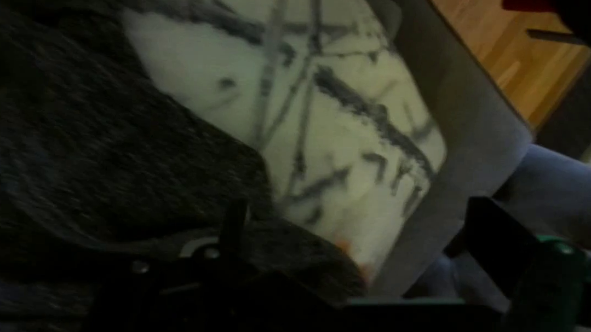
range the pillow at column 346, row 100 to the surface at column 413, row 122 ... 10.8cm
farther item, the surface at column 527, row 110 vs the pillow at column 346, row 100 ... the surface at column 527, row 110
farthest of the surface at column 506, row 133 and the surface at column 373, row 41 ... the surface at column 506, row 133
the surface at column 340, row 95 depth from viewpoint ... 32.3cm
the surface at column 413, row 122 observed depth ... 40.5cm
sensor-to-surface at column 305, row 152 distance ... 31.3cm
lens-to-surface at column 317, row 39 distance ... 30.2cm
